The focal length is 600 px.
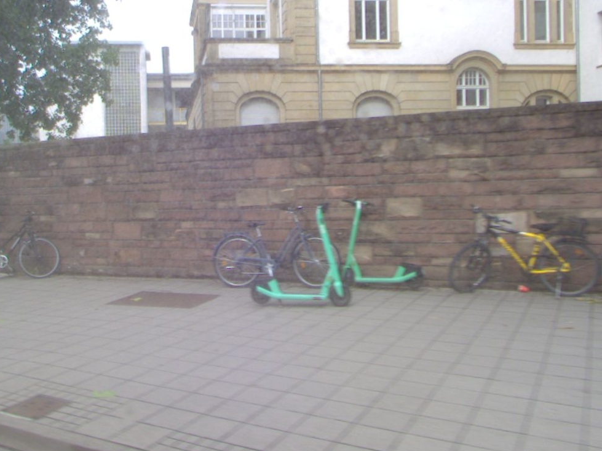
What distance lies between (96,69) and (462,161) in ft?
49.7

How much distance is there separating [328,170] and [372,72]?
16465mm

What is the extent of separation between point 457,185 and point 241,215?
3044 mm

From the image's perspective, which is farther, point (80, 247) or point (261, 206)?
point (80, 247)

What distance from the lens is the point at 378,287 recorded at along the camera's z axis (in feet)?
27.6

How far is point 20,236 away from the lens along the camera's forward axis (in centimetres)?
977

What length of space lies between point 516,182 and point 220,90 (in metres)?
16.5

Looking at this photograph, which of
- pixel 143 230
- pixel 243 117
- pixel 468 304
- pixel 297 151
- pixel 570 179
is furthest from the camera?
pixel 243 117

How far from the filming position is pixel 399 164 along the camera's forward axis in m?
8.37

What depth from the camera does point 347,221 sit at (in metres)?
8.63

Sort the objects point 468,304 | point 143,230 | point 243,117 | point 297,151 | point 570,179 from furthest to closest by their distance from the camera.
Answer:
point 243,117, point 143,230, point 297,151, point 570,179, point 468,304

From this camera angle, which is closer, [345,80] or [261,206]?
[261,206]

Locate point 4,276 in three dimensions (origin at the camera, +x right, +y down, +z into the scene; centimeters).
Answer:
(-513, 86, 995)

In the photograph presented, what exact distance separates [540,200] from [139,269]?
19.2 ft

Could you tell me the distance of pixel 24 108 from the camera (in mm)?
18286

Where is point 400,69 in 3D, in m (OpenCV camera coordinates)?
(3.88, -5.94, 24.34)

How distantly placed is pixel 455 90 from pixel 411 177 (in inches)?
701

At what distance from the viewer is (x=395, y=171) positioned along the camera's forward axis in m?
8.40

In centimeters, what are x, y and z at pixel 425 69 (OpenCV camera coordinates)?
(486, -594, 2454)

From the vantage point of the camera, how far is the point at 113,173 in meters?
9.65

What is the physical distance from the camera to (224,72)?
22823 mm

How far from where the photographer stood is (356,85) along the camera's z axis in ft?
78.9

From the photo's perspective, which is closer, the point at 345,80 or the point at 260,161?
the point at 260,161
